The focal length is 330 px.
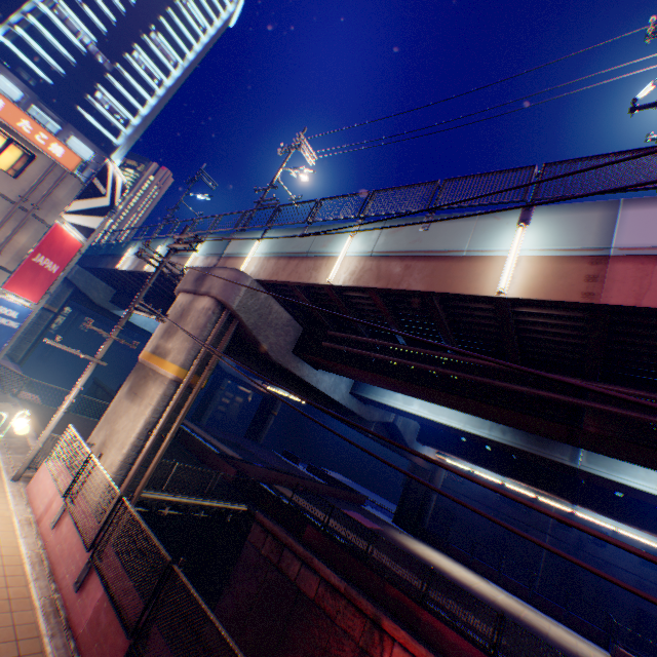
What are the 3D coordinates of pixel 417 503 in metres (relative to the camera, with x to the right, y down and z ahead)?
(8.97, 17.68, 33.19)

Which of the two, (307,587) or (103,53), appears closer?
(307,587)

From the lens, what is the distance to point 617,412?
763 centimetres

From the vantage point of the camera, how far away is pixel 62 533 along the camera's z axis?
307 inches

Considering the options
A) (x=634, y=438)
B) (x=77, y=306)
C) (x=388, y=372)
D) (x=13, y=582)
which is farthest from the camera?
(x=77, y=306)

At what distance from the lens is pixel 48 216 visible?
1717 centimetres

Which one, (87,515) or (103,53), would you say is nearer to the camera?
(87,515)

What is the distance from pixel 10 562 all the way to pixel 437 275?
456 inches

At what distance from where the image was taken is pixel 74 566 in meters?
6.98

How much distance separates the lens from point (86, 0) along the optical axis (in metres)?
38.0

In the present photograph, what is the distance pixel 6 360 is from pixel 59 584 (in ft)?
87.5

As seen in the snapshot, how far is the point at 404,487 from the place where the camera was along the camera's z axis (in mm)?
34969

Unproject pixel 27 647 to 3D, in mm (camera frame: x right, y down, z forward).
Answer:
(-5030, 5322, 5484)

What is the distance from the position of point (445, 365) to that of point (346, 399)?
28.9 feet

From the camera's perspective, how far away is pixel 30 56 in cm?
3525

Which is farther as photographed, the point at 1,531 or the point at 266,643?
the point at 266,643

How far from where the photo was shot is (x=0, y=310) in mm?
16984

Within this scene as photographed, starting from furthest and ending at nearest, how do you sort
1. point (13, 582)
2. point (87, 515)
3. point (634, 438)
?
point (87, 515)
point (634, 438)
point (13, 582)

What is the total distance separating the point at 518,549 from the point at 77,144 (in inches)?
2705

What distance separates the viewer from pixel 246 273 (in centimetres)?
1261

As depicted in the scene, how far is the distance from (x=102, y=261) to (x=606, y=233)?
32.0 metres

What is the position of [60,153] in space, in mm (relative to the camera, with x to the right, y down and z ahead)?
(-13930, -9083, 17047)

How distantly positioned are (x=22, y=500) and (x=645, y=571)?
4723cm
